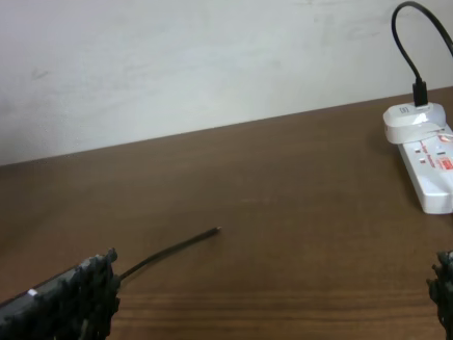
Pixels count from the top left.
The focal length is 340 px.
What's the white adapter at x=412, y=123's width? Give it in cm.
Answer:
4.3 cm
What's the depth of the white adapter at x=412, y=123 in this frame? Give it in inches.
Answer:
15.5 in
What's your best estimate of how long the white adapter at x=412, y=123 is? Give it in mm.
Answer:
71 mm
